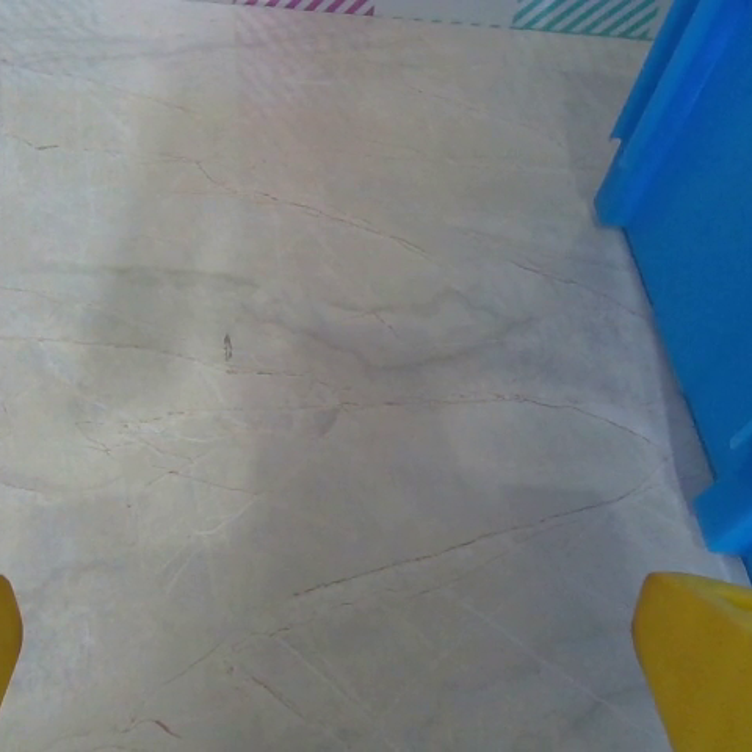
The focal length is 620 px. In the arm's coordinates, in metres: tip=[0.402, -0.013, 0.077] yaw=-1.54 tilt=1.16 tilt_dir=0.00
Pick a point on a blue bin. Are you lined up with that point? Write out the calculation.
Blue bin: pixel (716, 184)
Spot straight below the gripper: (302, 703)
Error right in the picture: about 0.119 m
Error up in the picture: about 0.128 m
Picture right, in the arm's axes = (cos(yaw), sin(yaw)) = (cos(-1.54), sin(-1.54)) = (0.031, -1.000)
Picture up, in the arm's axes = (-sin(yaw), cos(yaw)) = (1.000, 0.031)
Move = error right * picture right + error up * picture up = 0.119 * (0.031, -1.000) + 0.128 * (1.000, 0.031) = (0.132, -0.115) m
Goal = tip + move = (0.402, -0.013) + (0.132, -0.115) = (0.534, -0.128) m
Distance to move = sqrt(0.132^2 + (-0.115)^2) = 0.175 m
Lined up (within 0.02 m)? 0.175 >= 0.02, so no
